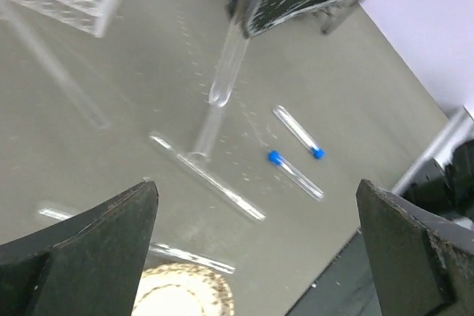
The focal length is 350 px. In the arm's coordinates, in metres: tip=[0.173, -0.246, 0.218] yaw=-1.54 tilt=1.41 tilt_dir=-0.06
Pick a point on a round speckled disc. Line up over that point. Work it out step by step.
Round speckled disc: at (182, 314)
Where the gripper would land: (149, 268)
Offset right in the image ≈ 0.034 m
Offset up in the image ≈ -0.037 m
Image right, in the arm's axes = (cos(yaw), sin(yaw)) = (cos(-1.54), sin(-1.54)) = (0.031, -1.000)
Image up, in the arm's axes = (-sin(yaw), cos(yaw)) = (1.000, 0.031)
Move = offset right * image right + offset up * image up = 0.034 * (0.031, -1.000) + (-0.037) * (1.000, 0.031) = (-0.036, -0.035) m
New position = tip + move = (0.173, -0.246) + (-0.036, -0.035) = (0.137, -0.281) m
Distance to move = sqrt((-0.036)^2 + (-0.035)^2) = 0.050 m
Lined up already (within 0.02 m)? 0.050 >= 0.02, so no
